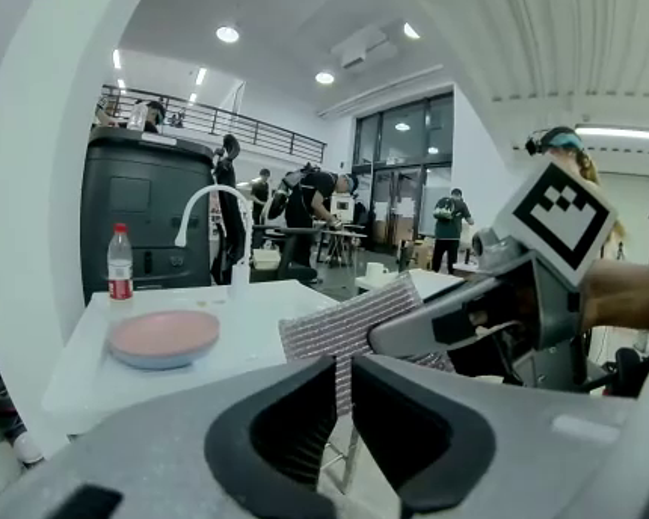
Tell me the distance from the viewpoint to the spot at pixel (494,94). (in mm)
approximately 2032 millimetres
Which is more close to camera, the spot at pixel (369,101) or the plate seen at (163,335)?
the plate seen at (163,335)
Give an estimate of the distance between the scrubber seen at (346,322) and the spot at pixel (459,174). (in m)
approximately 5.798 metres
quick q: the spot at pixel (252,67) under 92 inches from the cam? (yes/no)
no
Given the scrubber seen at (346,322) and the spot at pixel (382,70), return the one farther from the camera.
the spot at pixel (382,70)
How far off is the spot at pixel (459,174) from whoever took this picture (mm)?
approximately 4601 millimetres
